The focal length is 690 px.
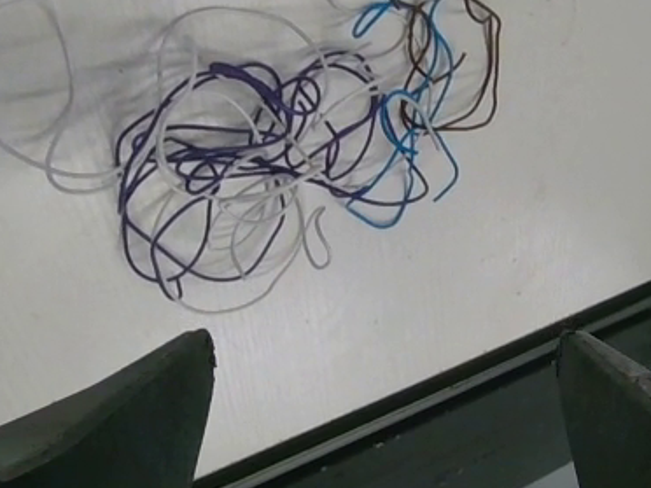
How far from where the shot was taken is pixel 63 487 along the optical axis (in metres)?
0.085

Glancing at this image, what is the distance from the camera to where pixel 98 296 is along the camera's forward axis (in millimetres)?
321

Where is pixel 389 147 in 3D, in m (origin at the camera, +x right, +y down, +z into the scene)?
(0.033, -0.049, 0.352)

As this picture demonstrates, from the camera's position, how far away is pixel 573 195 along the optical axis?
0.429 m

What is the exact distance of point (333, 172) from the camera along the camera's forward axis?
1.129 feet

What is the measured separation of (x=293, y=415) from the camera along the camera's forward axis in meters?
0.410

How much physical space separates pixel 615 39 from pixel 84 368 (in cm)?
33.6

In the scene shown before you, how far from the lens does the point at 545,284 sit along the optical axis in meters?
0.457

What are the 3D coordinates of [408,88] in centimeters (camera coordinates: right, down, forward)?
(4.2, -7.7, 34.1)

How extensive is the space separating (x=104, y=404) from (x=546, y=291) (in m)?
0.405

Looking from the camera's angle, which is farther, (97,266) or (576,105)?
(576,105)

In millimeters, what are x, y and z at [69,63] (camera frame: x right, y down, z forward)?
(-97, -68, 273)

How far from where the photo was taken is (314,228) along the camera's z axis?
1.166 ft

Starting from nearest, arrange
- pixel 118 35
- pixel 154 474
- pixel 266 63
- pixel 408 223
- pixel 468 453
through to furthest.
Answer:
pixel 154 474, pixel 118 35, pixel 266 63, pixel 408 223, pixel 468 453

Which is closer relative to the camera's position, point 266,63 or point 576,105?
point 266,63

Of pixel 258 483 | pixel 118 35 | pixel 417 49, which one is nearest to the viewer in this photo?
pixel 118 35

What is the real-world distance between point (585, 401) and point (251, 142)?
0.738ft

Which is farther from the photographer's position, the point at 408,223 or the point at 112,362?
the point at 408,223

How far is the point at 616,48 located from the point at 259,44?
219mm

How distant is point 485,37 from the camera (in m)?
0.348

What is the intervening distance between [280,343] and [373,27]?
0.173 metres

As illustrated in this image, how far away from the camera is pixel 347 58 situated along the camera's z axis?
320mm

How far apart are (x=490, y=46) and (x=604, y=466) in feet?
0.913
